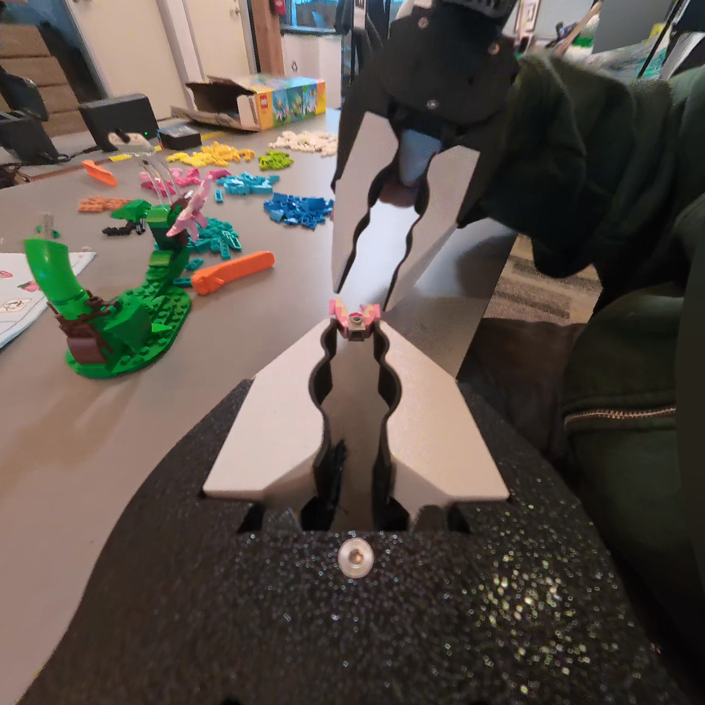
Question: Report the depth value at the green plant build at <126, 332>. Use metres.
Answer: 0.167 m

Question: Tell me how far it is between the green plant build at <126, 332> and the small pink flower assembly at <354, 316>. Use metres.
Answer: 0.131 m

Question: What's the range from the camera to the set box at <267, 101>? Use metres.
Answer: 0.593 m

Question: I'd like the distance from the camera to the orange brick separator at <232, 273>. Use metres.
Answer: 0.252 m

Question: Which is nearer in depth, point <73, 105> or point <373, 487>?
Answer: point <373, 487>

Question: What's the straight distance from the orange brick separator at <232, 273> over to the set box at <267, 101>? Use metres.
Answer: 0.558 m

